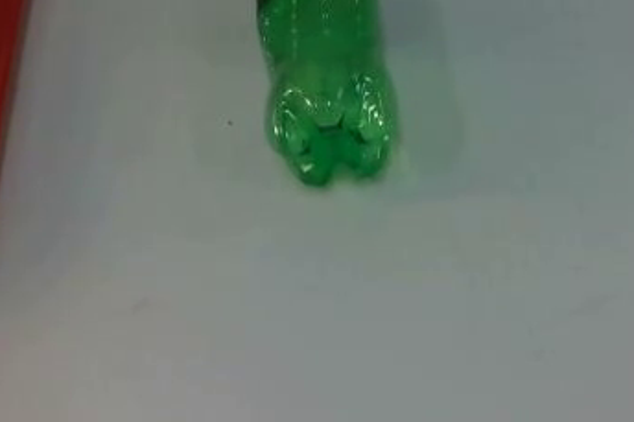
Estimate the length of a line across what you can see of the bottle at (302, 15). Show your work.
True size ≈ 5.9 cm
Edge pixels: (259, 22), (376, 5)
Size in pixels = √((376 − 259)² + (22 − 5)²) = 118 px
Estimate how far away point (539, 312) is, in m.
0.478
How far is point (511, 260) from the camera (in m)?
0.498
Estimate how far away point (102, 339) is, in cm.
49.0
